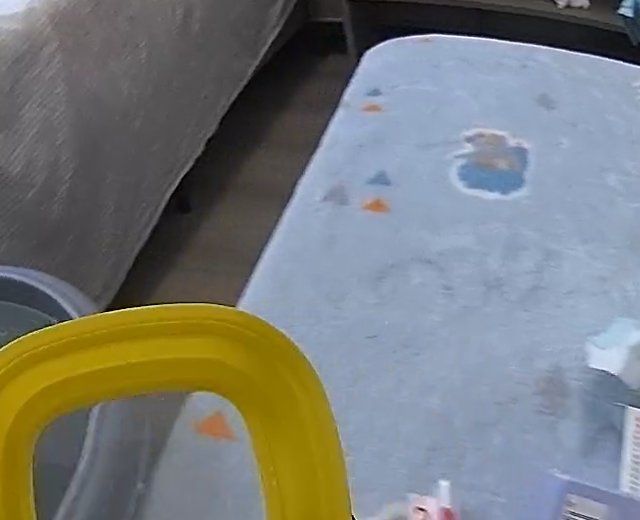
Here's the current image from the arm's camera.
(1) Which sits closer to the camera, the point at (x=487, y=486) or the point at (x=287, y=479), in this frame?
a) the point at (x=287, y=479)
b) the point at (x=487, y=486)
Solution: a) the point at (x=287, y=479)
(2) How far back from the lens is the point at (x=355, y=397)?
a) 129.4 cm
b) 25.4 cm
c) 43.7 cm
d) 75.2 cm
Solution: b) 25.4 cm
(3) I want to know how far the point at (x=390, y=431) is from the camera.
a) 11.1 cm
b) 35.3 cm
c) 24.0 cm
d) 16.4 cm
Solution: c) 24.0 cm
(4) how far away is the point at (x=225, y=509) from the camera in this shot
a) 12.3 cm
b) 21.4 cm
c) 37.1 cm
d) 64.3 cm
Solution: b) 21.4 cm
